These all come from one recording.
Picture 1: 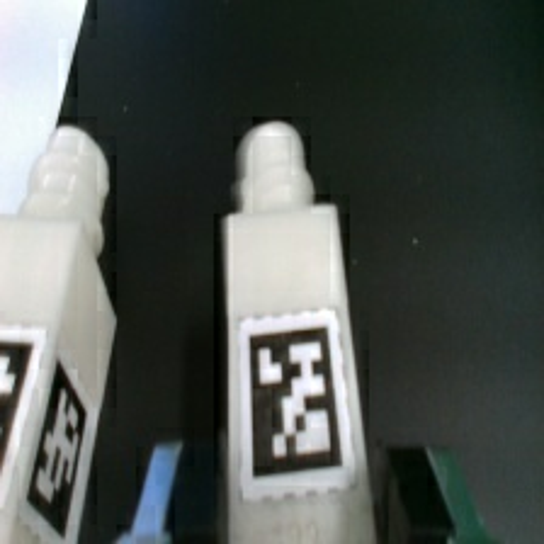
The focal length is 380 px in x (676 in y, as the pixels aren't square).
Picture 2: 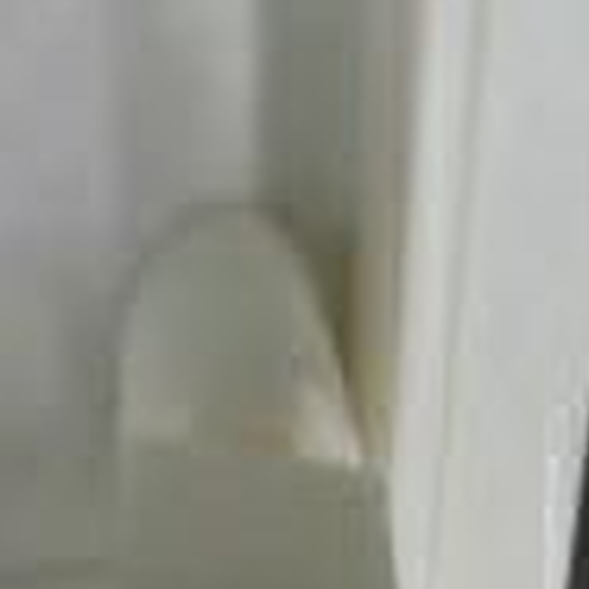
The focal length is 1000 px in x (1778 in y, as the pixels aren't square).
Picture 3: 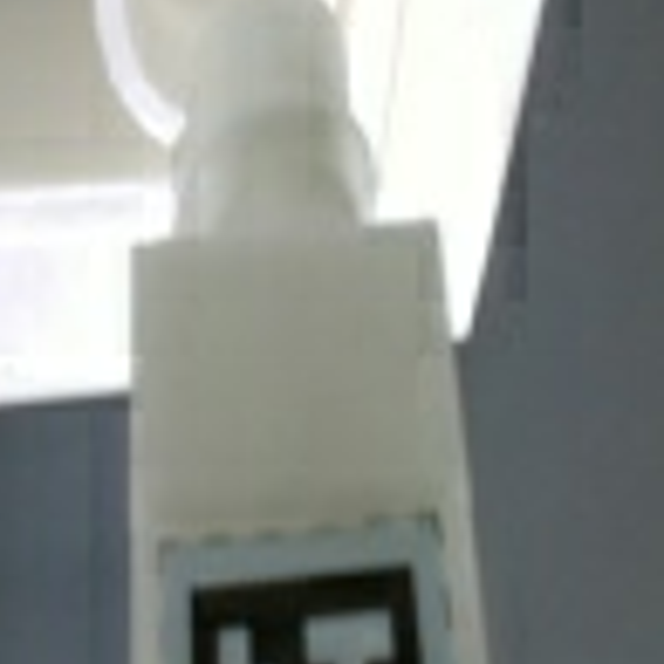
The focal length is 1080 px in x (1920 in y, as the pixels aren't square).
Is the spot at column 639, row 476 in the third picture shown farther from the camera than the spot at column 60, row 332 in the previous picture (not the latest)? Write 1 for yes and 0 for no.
1
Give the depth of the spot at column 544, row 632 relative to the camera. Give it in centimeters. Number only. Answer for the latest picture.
28.4
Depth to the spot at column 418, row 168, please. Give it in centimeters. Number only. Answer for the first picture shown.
15.0
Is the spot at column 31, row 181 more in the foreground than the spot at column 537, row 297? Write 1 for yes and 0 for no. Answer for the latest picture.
1
